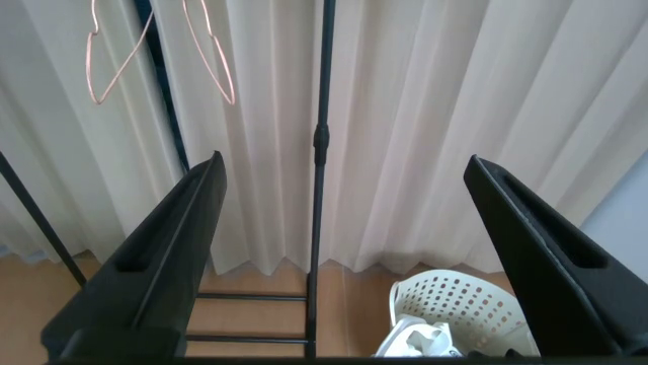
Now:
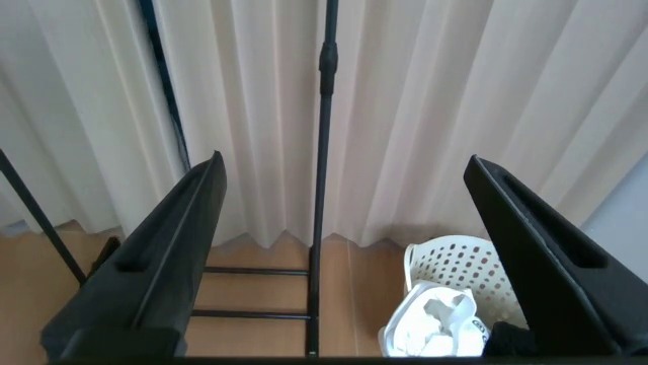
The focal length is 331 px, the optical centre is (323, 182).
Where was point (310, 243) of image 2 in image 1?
[308, 267]
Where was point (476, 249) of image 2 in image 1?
[457, 281]
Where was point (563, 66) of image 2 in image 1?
[530, 124]
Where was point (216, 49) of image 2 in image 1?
[222, 109]
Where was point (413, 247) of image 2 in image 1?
[399, 284]
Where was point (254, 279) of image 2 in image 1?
[256, 305]
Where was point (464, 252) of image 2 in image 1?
[446, 284]
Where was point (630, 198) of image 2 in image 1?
[596, 232]
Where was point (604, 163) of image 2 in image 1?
[573, 201]
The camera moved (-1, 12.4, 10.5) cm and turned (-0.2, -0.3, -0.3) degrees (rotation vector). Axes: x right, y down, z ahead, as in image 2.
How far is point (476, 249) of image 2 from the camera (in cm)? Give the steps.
Match in image 1: (457, 281)
Lens distortion: small
Corrected for the turn = (457, 281) rotated by (0.2, 0.3, 0.3) degrees = (458, 281)
Disparity in y = 281 - 249 = 32 px
Pixels from centre = 281 - 182 = 99 px
Depth = (focal length · move down - pixels from centre · move ahead) / disparity = (331 · 12.4 - 99 · 10.5) / 32 = (4104.4 - 1039.5) / 32 = 3064.9 / 32 = 95.8 cm
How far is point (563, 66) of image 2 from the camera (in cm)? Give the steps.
Match in image 1: (530, 124)
Lens distortion: small
Corrected for the turn = (530, 124) rotated by (0.2, 0.3, 0.3) degrees = (533, 124)
Disparity in y = 124 - 66 = 58 px
Pixels from centre = 124 - 182 = -58 px
Depth = (focal length · move down - pixels from centre · move ahead) / disparity = (331 · 12.4 - (-58) · 10.5) / 58 = (4104.4 - (-609)) / 58 = 4713.4 / 58 = 81.3 cm
